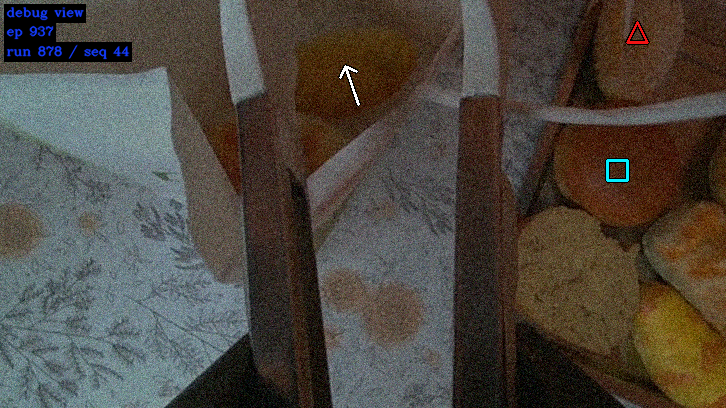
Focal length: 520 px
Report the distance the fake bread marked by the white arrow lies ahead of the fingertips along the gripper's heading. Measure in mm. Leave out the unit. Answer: 268
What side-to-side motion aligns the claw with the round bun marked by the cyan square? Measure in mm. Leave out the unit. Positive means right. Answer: 167
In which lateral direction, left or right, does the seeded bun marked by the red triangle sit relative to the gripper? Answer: right
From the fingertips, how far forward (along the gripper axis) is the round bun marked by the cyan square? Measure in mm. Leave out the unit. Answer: 261
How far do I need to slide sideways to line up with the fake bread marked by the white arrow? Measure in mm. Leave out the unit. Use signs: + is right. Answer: -24
